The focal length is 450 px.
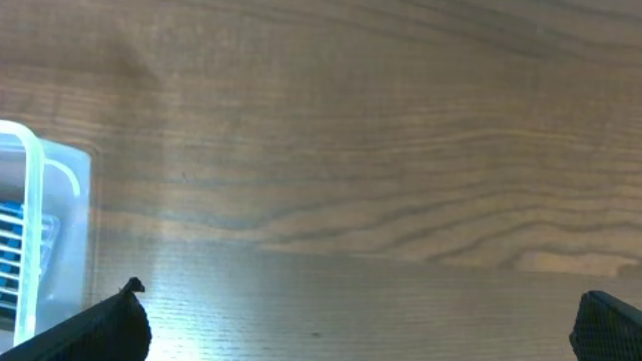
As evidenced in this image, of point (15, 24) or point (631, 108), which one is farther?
point (631, 108)

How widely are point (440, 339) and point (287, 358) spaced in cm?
13.1

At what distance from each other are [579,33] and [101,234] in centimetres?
45.2

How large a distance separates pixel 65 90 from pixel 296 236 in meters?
0.22

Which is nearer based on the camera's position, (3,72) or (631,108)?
(3,72)

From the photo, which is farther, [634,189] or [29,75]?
[634,189]

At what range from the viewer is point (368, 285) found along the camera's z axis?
38.0 centimetres

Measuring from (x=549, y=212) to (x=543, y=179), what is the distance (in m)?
0.03

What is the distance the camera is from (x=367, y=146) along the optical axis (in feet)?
1.25

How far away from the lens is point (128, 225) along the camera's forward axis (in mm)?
372

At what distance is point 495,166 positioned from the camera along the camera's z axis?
38.7 centimetres

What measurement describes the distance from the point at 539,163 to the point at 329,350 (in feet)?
0.81

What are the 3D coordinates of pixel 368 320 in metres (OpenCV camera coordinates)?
(0.041, 0.118, 0.380)

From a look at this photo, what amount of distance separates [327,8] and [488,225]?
235 mm

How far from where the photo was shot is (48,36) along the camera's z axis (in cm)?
37.0

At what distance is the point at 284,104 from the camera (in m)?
0.38

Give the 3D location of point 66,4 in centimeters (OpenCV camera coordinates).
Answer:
(-20.4, -14.2, 37.1)

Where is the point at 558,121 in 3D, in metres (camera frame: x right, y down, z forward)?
(0.217, -0.053, 0.390)

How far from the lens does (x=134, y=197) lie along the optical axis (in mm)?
372

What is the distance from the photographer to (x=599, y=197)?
391 mm

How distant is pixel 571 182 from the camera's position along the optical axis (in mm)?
390
